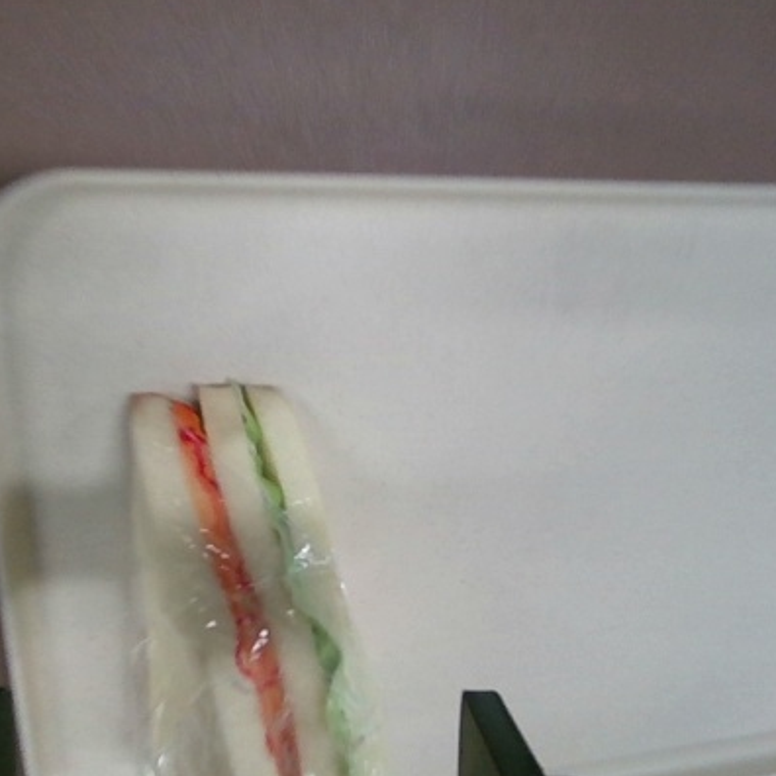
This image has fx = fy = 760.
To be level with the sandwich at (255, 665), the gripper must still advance 3.5 cm.
